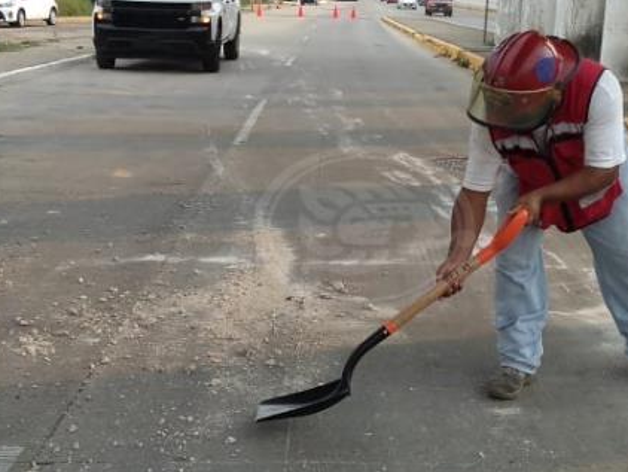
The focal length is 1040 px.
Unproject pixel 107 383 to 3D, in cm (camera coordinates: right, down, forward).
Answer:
(-86, 62, 439)

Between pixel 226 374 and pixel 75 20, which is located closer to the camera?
pixel 226 374

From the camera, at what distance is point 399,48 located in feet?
100

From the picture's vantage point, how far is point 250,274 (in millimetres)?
6021

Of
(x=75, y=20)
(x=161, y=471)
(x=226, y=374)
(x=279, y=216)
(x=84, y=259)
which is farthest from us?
(x=75, y=20)

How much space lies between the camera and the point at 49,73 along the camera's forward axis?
1783 cm

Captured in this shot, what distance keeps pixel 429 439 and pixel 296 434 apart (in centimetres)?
50

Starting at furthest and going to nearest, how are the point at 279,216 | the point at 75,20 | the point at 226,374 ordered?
the point at 75,20 → the point at 279,216 → the point at 226,374

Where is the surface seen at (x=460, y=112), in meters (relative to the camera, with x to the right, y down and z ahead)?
(2.00, -1.69, 14.11)

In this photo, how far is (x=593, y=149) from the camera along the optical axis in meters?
3.85

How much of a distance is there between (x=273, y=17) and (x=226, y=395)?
54.0 m

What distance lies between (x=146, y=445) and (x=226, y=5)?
54.8 ft

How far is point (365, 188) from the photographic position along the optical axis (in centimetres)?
864

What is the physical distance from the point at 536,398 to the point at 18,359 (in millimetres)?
2258

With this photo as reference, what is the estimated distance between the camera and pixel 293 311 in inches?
211

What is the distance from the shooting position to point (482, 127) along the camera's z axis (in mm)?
4037

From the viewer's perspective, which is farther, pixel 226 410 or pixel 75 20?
pixel 75 20

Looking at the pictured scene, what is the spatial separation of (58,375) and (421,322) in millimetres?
1834

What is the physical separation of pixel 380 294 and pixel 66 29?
3086 centimetres

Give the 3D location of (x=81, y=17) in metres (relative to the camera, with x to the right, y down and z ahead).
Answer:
(-9.82, -9.24, 44.34)

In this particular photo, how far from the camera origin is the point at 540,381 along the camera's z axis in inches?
177

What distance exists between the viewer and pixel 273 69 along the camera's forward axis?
20.6 metres

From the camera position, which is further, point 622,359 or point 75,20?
point 75,20
